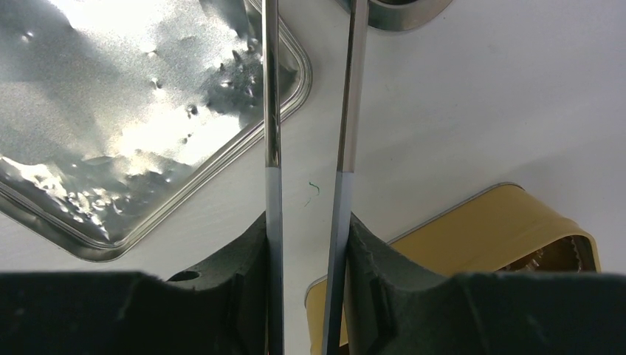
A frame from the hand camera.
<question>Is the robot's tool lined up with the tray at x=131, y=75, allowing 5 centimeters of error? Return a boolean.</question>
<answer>false</answer>
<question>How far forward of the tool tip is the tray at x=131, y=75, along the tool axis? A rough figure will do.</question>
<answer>6 centimeters</answer>
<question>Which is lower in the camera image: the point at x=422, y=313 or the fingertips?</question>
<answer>the point at x=422, y=313</answer>
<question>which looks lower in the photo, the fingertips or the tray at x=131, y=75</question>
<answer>the fingertips</answer>
